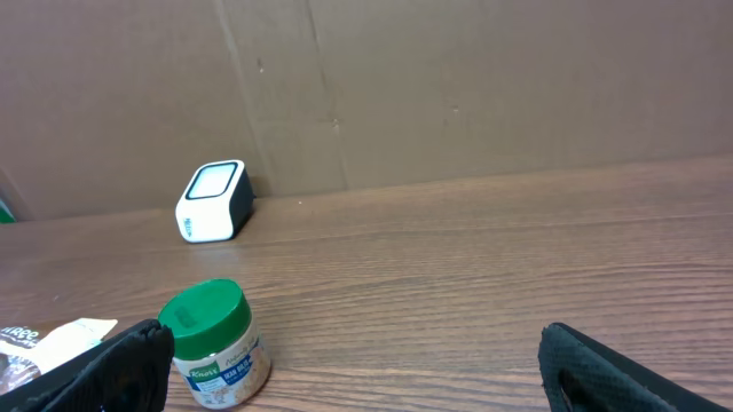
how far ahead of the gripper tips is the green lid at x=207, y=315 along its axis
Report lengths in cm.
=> 14.5 cm.
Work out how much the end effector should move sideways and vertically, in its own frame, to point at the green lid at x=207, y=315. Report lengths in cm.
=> Left: 11.7 cm, down: 11.9 cm.
